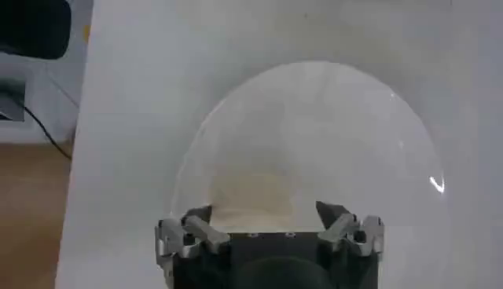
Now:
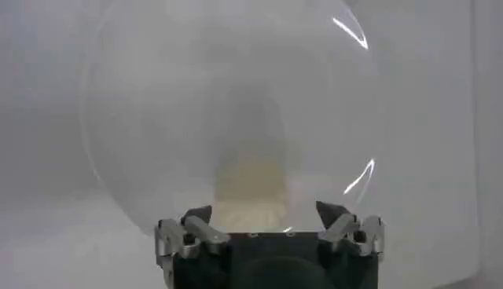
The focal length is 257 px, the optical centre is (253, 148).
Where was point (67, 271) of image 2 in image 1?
out of view
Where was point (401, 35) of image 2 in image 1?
[463, 146]
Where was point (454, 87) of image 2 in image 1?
out of view
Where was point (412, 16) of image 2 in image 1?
[474, 128]
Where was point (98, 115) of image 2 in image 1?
[181, 201]
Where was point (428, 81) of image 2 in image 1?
[487, 192]
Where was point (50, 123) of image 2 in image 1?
[136, 203]
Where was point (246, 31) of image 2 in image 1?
[326, 132]
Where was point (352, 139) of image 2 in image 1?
[411, 246]
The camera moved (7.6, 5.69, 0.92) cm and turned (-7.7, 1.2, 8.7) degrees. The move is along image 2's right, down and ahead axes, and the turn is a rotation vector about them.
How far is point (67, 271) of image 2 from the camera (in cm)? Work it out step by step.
In image 1: out of view, so can't triangulate
Estimated depth ≈ 23.1 cm
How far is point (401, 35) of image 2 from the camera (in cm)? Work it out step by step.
In image 1: (463, 146)
Lens distortion: small
Without the rotation = (463, 146) rotated by (7.7, -1.2, -8.7) degrees = (453, 80)
Disparity in x = 453 - 401 = 52 px
Pixels from centre = 453 - 253 = 200 px
Depth = (focal length × move right - pixels from centre × move ahead) / disparity = (257 × 7.6 - 200 × 0.92) / 52 = (1953.2 - 184) / 52 = 1769.2 / 52 = 34.0 cm
